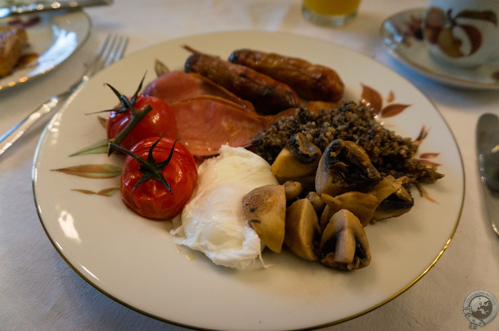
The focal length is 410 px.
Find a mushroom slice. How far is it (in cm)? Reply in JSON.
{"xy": [267, 214], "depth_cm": 21.6}
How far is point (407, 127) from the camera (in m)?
0.297
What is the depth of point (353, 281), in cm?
20.8
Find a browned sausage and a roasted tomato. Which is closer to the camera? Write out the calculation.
Browned sausage: pixel (244, 83), depth ~ 32.9 cm
Roasted tomato: pixel (158, 177), depth ~ 23.5 cm
Depths: 23.5 < 32.9
Answer: roasted tomato
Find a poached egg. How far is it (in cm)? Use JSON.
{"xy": [224, 209], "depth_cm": 23.4}
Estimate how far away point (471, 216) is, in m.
0.271
